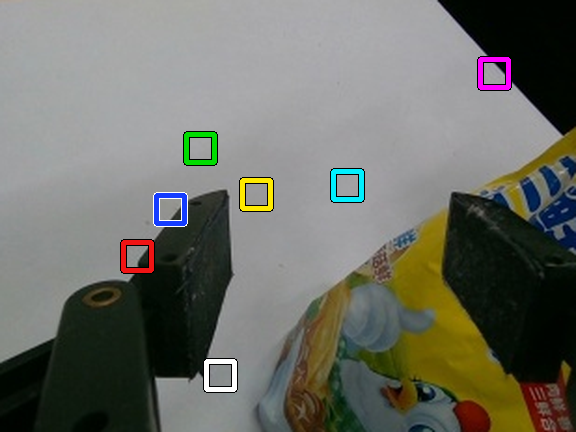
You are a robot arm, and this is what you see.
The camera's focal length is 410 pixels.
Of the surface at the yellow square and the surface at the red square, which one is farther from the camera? The surface at the yellow square
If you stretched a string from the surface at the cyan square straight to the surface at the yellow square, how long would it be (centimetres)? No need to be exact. Roughly 8 cm
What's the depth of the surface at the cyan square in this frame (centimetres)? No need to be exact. Roughly 30 cm
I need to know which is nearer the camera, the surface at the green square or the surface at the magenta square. The surface at the green square
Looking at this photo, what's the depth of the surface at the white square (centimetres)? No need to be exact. Roughly 19 cm
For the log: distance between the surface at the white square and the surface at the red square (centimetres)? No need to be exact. Roughly 7 cm
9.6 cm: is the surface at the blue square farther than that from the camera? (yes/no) Yes
